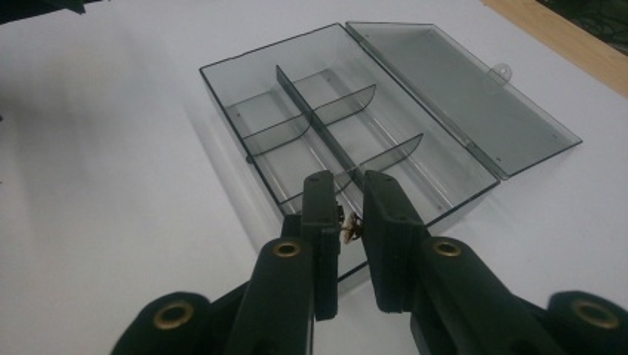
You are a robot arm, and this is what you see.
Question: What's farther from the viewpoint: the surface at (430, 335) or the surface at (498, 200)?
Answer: The surface at (498, 200).

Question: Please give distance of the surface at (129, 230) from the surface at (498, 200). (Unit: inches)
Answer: About 10.3 inches.

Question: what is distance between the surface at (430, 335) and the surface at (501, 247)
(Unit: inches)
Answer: About 7.2 inches.

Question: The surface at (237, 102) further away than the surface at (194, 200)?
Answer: Yes.

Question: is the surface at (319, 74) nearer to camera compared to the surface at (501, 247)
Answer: No.

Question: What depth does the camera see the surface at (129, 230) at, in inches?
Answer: About 8.5 inches.

